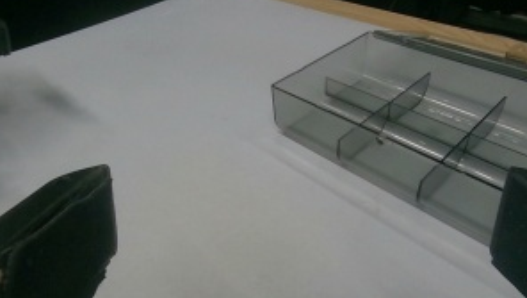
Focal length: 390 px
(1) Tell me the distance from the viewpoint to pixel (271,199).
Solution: 25.5 cm
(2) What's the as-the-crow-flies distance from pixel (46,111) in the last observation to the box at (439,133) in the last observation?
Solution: 33.9 cm
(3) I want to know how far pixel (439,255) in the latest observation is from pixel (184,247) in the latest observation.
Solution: 14.5 cm
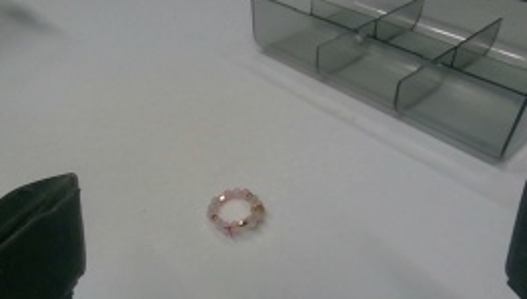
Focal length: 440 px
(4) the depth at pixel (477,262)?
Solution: 18.0 cm
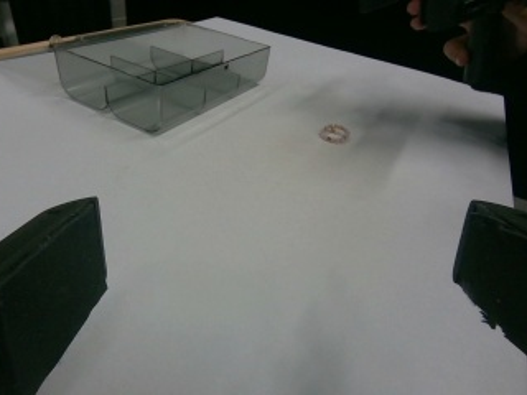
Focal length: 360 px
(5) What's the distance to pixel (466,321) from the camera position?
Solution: 19.3 cm
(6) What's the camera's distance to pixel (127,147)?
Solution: 27.6 cm
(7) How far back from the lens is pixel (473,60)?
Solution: 33.7 cm
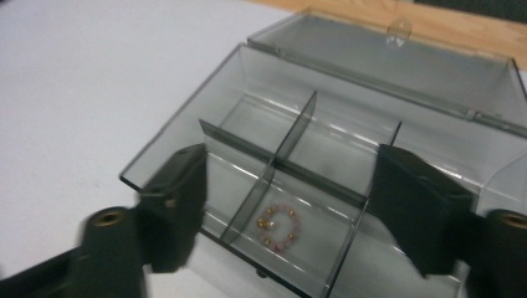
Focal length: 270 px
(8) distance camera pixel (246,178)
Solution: 18.4 cm
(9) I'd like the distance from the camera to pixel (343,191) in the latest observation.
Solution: 16.3 cm
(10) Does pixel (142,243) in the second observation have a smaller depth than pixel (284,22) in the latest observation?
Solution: yep
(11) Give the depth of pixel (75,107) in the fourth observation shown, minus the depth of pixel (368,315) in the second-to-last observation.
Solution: 5.1 cm
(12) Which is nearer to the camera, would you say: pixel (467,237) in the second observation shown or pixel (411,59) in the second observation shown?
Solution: pixel (467,237) in the second observation shown
